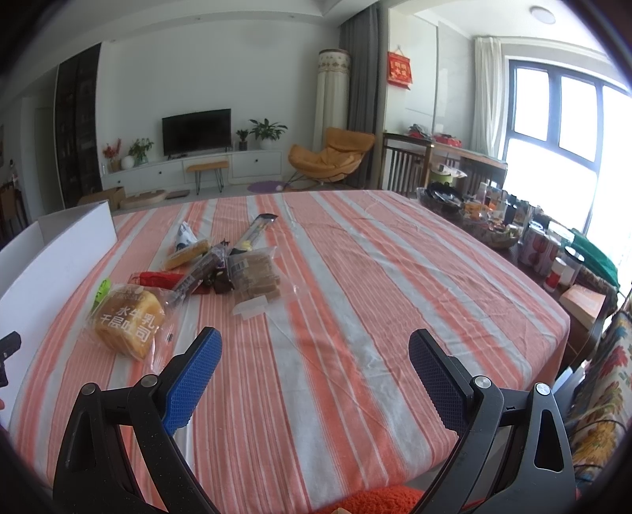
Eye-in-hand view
> Pixel (197,98) to pixel (219,298), how far in centimetres? Round it.
298 cm
> Depth of pixel (219,298) from the viewer in centimetres? Round it.
30 cm
> Can you tell me whether pixel (280,253) or pixel (403,136) is closer to the camera?
pixel (280,253)
> how much further is pixel (197,98) than pixel (516,205) from the cam
Give it in centimetres. Round it.
143 cm
> how far away is pixel (403,136) from pixel (168,350)
Give it in centimetres. Round it.
234 cm
> Distance from pixel (280,253) to pixel (231,368) in centimetres? Round it.
23 cm
> What is the depth value of pixel (231,368) in centimetres? Round it.
21 cm
> Depth reading at pixel (168,350) in centimetres? Round it.
22 cm
